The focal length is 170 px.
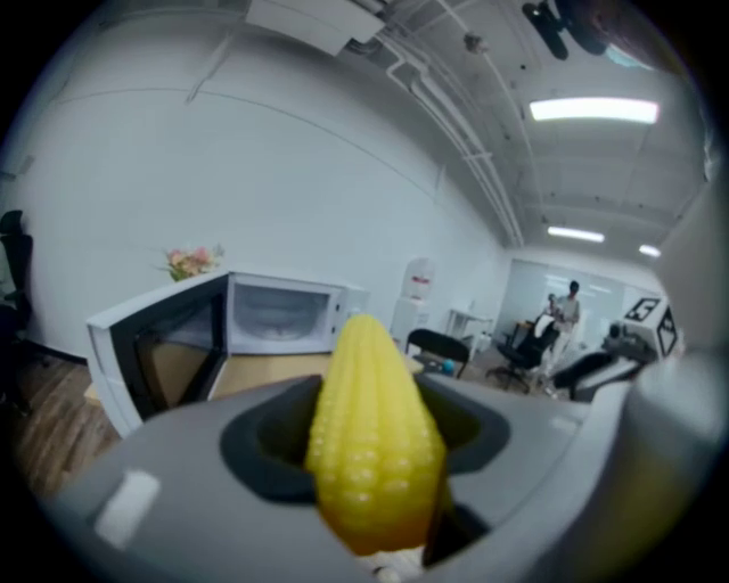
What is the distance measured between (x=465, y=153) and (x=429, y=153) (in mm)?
455

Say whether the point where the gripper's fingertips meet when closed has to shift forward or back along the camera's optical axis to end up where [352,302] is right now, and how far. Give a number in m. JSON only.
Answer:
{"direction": "forward", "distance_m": 0.429}

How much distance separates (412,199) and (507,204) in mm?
2106

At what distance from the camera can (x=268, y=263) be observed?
1.075 m

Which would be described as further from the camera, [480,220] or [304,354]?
[480,220]

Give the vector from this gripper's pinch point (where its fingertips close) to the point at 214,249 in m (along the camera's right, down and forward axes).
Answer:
(-0.500, -0.189, 0.334)

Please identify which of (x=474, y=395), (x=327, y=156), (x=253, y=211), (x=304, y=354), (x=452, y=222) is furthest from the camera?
(x=452, y=222)

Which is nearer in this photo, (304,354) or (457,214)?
(304,354)

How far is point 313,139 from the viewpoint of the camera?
1.044m

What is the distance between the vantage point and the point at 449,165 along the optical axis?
2.101m

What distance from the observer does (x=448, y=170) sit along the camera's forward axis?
2.098 metres

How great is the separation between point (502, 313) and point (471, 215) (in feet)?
10.491

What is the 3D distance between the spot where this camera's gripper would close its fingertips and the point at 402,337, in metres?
1.781

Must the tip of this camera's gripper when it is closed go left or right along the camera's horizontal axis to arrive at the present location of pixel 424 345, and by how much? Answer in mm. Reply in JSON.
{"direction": "right", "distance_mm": 382}

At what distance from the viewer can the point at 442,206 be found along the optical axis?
211.7 cm

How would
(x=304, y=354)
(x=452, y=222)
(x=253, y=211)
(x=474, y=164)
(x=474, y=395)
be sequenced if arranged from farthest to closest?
(x=452, y=222)
(x=474, y=164)
(x=253, y=211)
(x=304, y=354)
(x=474, y=395)

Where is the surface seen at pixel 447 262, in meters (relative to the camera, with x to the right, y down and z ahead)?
(1.196, -0.430, 2.383)

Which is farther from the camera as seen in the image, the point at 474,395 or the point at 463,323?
the point at 463,323

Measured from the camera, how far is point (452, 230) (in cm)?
235.9

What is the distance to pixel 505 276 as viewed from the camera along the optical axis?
4.193 metres

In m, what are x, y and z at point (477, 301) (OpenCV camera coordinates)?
(2.511, 0.218, 3.467)

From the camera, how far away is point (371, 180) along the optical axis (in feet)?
4.664

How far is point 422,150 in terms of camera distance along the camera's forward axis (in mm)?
1730

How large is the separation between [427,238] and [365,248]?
97.4 centimetres

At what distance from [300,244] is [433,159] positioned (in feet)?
6.872

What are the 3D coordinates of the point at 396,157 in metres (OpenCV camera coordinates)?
(0.326, -1.419, 1.533)

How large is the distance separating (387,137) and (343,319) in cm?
193.2
